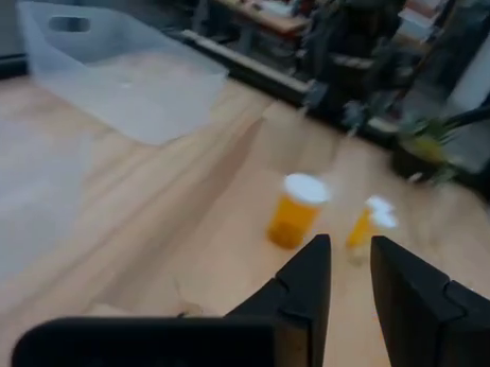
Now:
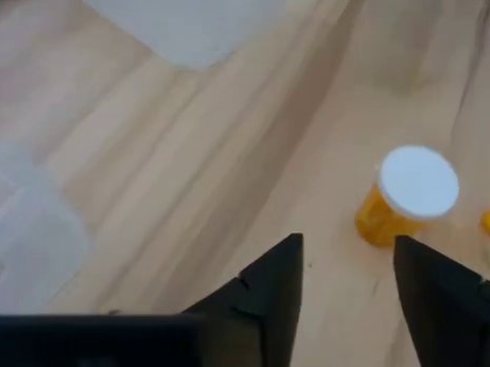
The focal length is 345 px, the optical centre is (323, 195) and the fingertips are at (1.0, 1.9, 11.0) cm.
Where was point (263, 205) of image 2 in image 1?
[202, 219]
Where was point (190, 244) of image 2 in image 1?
[149, 236]
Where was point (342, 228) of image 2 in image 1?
[257, 235]
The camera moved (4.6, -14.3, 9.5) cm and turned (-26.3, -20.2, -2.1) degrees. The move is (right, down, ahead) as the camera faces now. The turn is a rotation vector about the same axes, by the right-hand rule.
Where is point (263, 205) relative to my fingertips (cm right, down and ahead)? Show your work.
Match in image 1: (202, 219)
Lens distortion: small
With the camera's turn undone = (202, 219) rotated by (26.3, 20.2, 2.1) degrees = (328, 53)
Disparity in y = 53 - 205 = -152 px
Pixels from centre = 53 - 195 = -142 px
Depth = (focal length * move down - pixels from centre * move ahead) / disparity = (345 * (-14.3) - (-142) * 9.5) / (-152) = (-4933.5 - (-1349)) / (-152) = -3584.5 / (-152) = 23.6 cm
Right of the camera = (x - centre x) * depth / focal length = (263 - 323) * 23.6 / 345 = -4.1 cm
Down from the camera = (y - centre y) * depth / focal length = (205 - 195) * 23.6 / 345 = 0.7 cm
Offset = (right, down, depth) - fingertips = (-4.1, 0.7, 23.6) - (1.0, 1.9, 11.0) = (-5.1, -1.2, 12.6) cm
Between the fingers? no
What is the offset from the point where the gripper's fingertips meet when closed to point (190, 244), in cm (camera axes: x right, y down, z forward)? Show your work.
Match in image 1: (149, 236)
Lens distortion: small
With the camera's turn undone = (149, 236) rotated by (26.3, 20.2, 2.1) degrees = (281, 71)
Disparity in y = 71 - 244 = -173 px
Pixels from centre = 71 - 195 = -124 px
Depth = (focal length * move down - pixels from centre * move ahead) / disparity = (345 * (-14.3) - (-124) * 9.5) / (-173) = (-4933.5 - (-1178)) / (-173) = -3755.5 / (-173) = 21.7 cm
Right of the camera = (x - centre x) * depth / focal length = (190 - 323) * 21.7 / 345 = -8.4 cm
Down from the camera = (y - centre y) * depth / focal length = (244 - 195) * 21.7 / 345 = 3.1 cm
Offset = (right, down, depth) - fingertips = (-8.4, 3.1, 21.7) - (1.0, 1.9, 11.0) = (-9.4, 1.2, 10.7) cm
Between the fingers? no
